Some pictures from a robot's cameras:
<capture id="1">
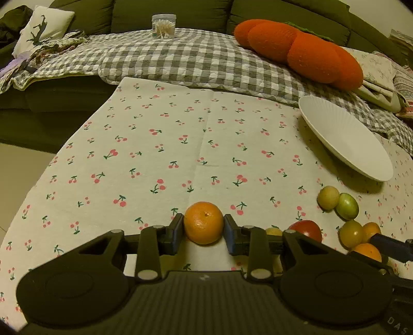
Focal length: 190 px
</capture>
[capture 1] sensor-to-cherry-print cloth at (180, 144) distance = 233 millimeters
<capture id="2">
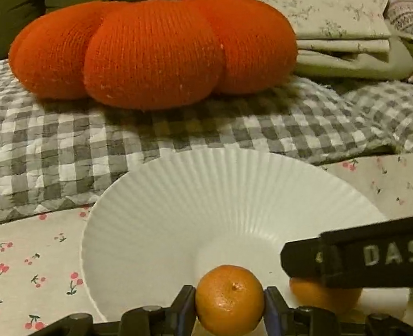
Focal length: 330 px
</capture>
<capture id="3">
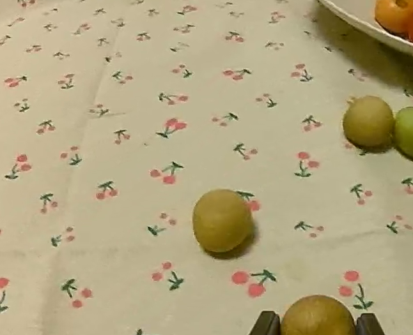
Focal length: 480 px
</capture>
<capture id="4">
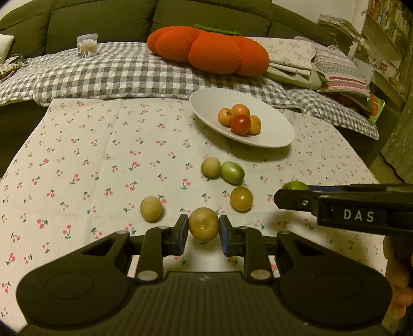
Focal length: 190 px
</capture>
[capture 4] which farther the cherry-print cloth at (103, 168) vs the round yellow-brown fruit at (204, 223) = The cherry-print cloth
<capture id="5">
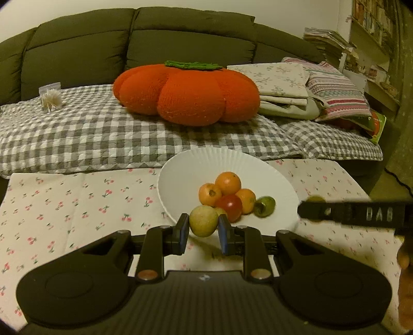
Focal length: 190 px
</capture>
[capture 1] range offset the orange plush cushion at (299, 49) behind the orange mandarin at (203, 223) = 153 millimeters
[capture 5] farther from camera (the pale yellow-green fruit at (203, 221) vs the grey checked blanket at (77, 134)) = The grey checked blanket
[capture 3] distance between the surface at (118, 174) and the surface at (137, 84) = 80 millimeters
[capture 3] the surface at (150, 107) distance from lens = 276 millimeters
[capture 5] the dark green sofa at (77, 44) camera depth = 562 millimeters
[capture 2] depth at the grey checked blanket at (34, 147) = 278 millimeters
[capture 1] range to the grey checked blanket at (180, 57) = 331 millimeters
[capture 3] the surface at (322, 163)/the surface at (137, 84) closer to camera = The surface at (322, 163)
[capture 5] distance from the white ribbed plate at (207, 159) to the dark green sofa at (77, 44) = 813 millimeters
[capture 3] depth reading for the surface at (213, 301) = 181 millimeters
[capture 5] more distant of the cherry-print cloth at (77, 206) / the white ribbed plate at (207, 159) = The white ribbed plate
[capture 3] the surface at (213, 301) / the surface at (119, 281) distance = 40 millimeters
